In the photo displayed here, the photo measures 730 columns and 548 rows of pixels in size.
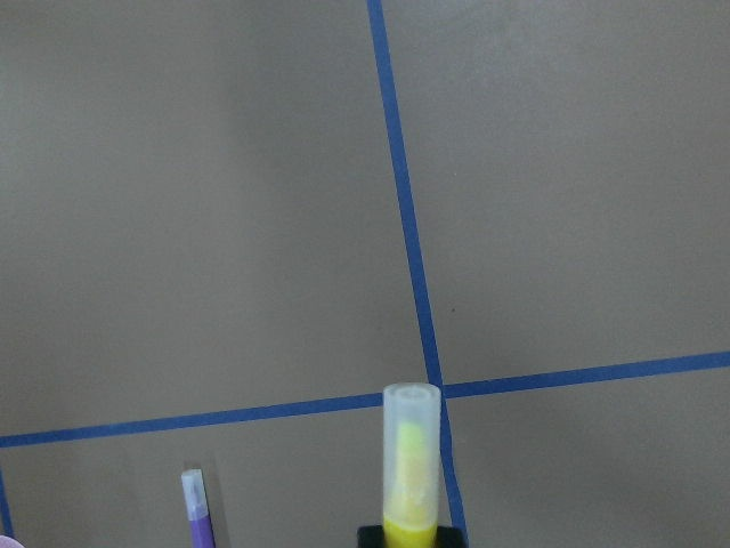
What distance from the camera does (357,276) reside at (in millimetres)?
383

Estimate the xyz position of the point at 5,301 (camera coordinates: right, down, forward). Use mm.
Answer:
(-305, 25, 445)

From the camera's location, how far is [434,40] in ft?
1.178

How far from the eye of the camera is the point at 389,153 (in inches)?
14.61

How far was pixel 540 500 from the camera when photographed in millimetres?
369

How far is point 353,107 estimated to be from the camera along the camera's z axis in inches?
14.71

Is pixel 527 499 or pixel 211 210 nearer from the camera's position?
pixel 527 499

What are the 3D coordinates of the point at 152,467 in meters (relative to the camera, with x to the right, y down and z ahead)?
(-0.174, 0.159, 0.429)

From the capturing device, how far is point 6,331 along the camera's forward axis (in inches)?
17.59

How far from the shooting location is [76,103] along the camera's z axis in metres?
0.416

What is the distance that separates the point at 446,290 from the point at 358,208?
86mm

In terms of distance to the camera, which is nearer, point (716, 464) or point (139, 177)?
point (716, 464)

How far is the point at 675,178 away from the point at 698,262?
0.182 ft

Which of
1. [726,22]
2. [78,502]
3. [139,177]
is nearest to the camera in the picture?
[726,22]

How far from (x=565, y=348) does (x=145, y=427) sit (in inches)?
13.00

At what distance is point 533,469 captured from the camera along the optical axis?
0.368m

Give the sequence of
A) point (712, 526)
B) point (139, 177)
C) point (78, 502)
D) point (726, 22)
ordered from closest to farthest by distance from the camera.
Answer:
1. point (726, 22)
2. point (712, 526)
3. point (139, 177)
4. point (78, 502)

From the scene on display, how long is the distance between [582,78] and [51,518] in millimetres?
545

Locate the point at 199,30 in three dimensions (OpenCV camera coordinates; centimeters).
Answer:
(-12.4, -18.0, 39.1)

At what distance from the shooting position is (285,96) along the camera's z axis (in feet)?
1.255

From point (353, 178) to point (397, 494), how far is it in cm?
26.9

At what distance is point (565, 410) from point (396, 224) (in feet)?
0.568

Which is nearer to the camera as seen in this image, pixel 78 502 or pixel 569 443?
pixel 569 443
